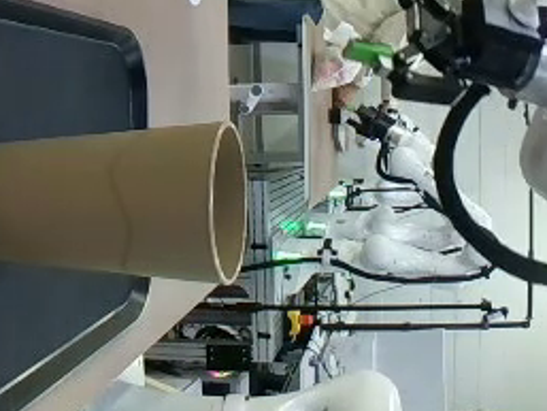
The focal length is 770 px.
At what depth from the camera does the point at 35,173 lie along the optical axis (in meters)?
0.386

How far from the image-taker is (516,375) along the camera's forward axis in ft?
15.014

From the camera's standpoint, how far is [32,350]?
51.8 centimetres

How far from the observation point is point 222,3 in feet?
3.626

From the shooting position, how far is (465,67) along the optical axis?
62.7cm

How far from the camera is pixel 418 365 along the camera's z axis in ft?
8.056

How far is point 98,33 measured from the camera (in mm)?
611

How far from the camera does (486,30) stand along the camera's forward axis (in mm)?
606
